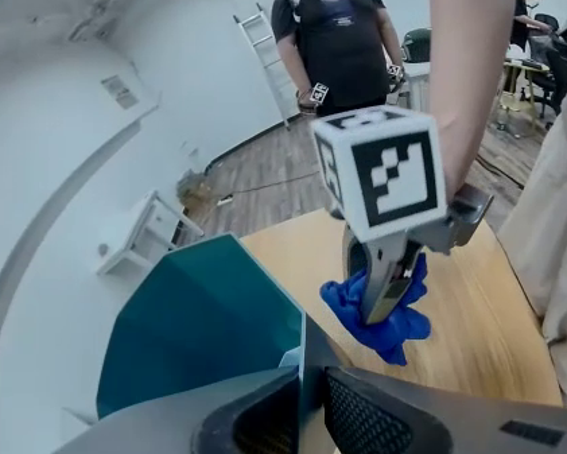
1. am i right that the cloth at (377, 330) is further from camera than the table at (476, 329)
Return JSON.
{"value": false}
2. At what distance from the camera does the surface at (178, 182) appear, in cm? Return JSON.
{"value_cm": 317.7}
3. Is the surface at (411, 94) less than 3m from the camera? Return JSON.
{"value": true}
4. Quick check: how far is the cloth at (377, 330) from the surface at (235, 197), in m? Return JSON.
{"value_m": 2.637}
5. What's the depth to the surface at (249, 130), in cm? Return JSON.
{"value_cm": 364.4}
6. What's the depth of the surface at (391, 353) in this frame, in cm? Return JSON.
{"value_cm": 18.4}
